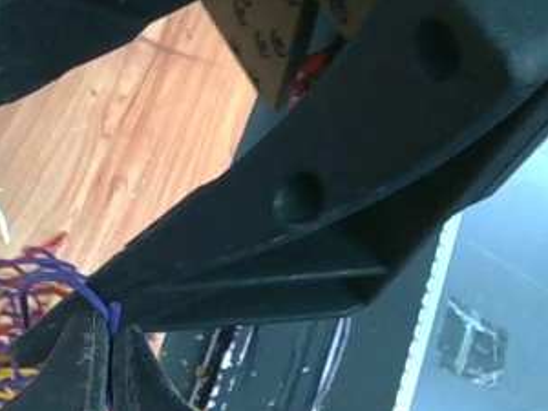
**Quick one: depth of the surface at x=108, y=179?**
Approx. 411 millimeters.

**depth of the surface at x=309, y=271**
Approx. 157 millimeters.

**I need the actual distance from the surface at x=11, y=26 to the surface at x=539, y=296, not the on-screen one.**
Approx. 488 millimeters.

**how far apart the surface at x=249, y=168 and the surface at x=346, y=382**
Approx. 364 millimeters.

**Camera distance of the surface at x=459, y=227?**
Approx. 551 millimeters.

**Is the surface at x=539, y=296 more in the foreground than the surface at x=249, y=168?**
No.

